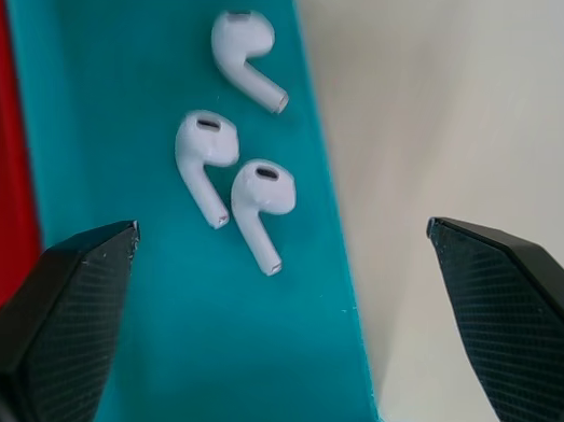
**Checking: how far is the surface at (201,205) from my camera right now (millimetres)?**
132 millimetres.

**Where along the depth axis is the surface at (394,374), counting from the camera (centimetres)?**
15.3 centimetres.

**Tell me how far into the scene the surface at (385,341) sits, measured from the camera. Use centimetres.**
15.4 centimetres.

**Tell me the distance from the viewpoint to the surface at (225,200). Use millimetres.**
143 millimetres.

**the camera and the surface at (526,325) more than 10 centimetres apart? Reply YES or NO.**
NO.

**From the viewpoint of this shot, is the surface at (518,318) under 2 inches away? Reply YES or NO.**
NO.

